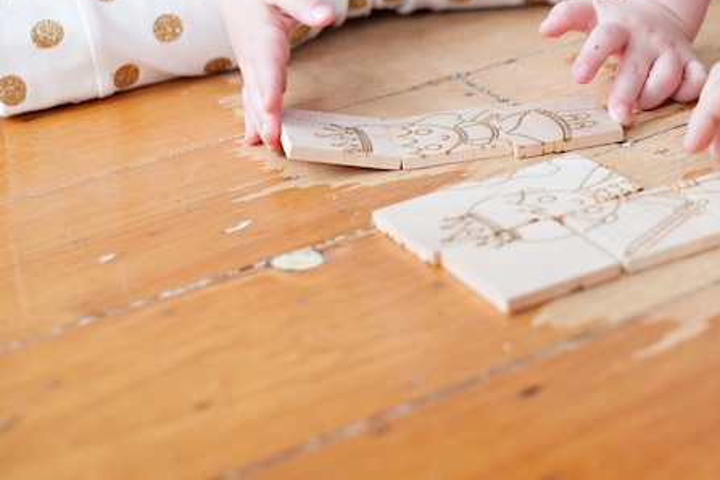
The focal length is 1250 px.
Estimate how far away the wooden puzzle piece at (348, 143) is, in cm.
80.7
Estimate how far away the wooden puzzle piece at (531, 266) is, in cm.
65.5
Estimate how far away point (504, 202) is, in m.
0.72
